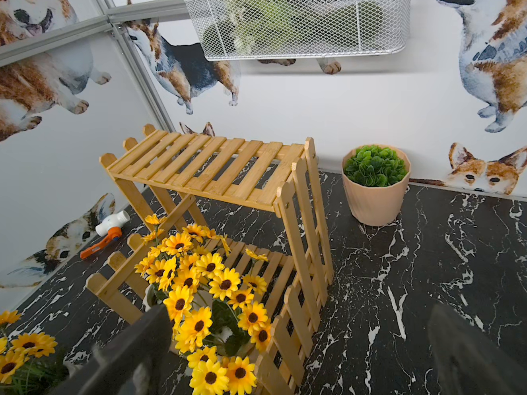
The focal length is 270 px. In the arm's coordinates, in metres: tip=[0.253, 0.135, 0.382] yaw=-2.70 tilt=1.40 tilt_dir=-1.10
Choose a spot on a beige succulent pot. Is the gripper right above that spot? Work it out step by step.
Beige succulent pot: pixel (374, 203)
Going straight down, the gripper lands: below the image
Gap right in the image ~ 0.090 m
Gap up in the image ~ 0.335 m
Image right, in the arm's axes = (cos(yaw), sin(yaw)) = (cos(-2.70), sin(-2.70)) = (-0.904, -0.427)
Image up, in the arm's axes = (-sin(yaw), cos(yaw)) = (0.427, -0.904)
Move = gap right * image right + gap up * image up = 0.090 * (-0.904, -0.427) + 0.335 * (0.427, -0.904) = (0.062, -0.341) m
Target = tip + move = (0.253, 0.135) + (0.062, -0.341) = (0.315, -0.206) m
Length of the move = sqrt(0.062**2 + (-0.341)**2) = 0.347 m
Lined up (within 0.02 m)? 0.347 >= 0.02, so no
